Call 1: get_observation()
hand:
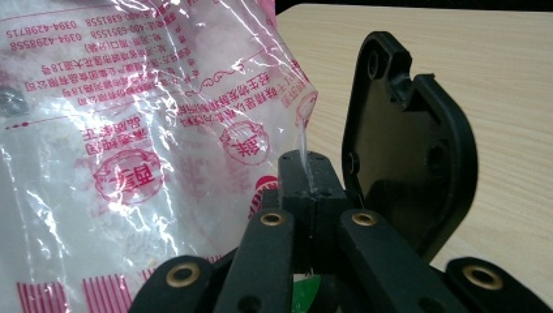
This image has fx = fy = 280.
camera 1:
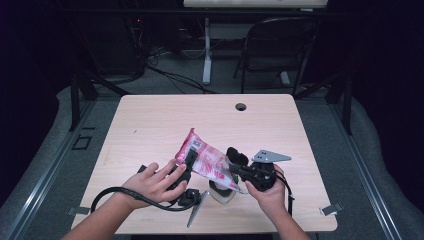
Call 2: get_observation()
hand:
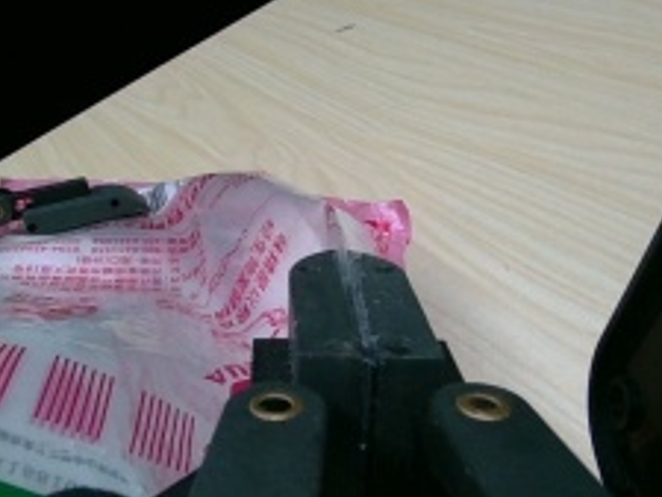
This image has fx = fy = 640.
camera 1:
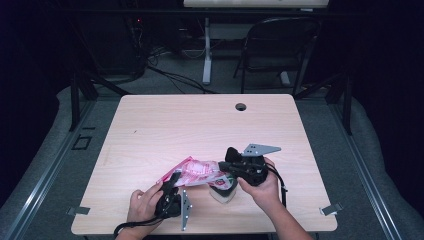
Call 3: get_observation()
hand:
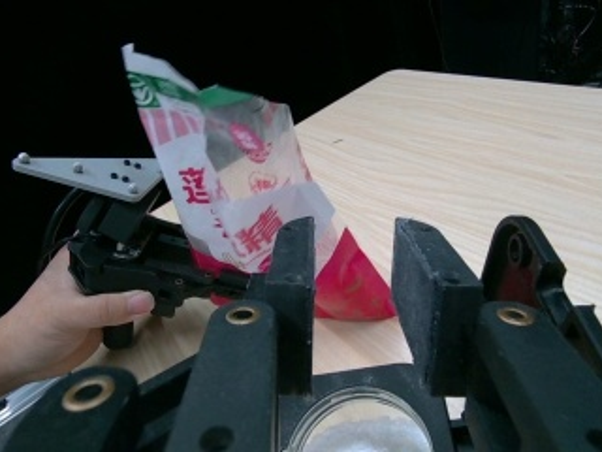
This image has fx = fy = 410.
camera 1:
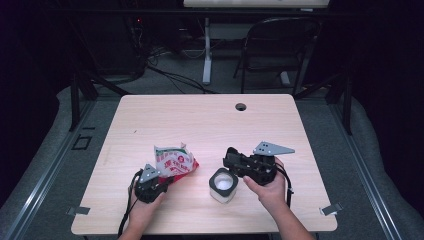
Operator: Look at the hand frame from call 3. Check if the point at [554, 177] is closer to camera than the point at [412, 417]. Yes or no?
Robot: No.
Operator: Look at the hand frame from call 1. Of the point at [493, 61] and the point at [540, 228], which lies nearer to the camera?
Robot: Closer: the point at [540, 228]
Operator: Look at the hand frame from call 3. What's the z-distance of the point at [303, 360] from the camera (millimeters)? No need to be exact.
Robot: I'd estimate 77 mm.
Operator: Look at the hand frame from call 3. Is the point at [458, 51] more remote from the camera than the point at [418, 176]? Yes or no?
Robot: Yes.
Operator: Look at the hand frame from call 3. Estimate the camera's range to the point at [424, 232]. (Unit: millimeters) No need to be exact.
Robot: Somewhere near 98 mm.
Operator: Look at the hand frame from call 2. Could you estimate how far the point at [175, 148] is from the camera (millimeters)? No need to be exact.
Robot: It's 431 mm away.
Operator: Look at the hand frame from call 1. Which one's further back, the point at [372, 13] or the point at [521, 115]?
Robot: That would be the point at [372, 13].
